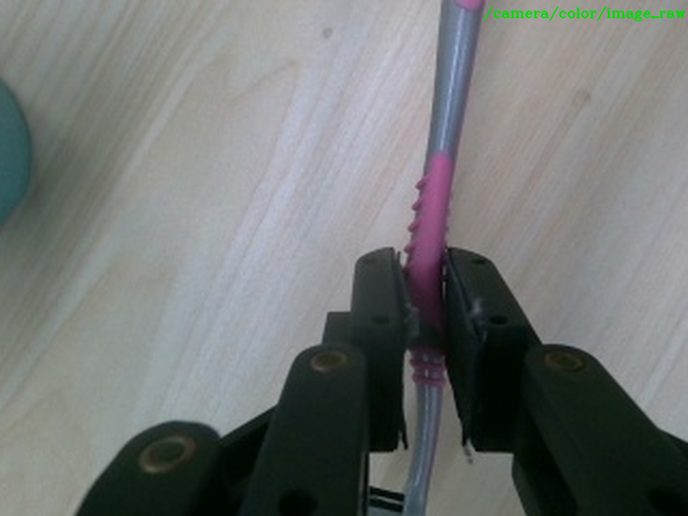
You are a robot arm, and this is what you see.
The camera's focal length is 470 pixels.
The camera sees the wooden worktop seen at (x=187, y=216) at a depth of 155 millimetres.
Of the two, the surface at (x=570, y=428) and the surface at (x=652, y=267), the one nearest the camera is the surface at (x=570, y=428).
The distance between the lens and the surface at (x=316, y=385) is 67 millimetres.
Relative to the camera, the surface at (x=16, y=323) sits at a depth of 160 millimetres.
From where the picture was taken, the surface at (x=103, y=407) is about 159 millimetres away.
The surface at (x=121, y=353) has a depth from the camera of 158 millimetres.
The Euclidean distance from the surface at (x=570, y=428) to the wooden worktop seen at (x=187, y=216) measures 132 millimetres.
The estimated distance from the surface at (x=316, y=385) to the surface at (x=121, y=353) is 115 millimetres.
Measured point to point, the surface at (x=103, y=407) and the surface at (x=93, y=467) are 21 millimetres apart.
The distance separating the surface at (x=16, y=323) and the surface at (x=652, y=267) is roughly 211 millimetres.
